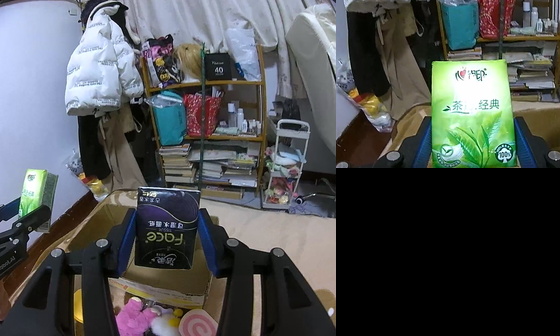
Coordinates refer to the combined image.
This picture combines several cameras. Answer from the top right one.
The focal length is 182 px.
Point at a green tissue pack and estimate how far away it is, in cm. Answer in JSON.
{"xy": [472, 115], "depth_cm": 10.6}
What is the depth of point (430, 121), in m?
0.107
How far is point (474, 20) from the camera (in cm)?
90.5
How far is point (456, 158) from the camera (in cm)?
9.7
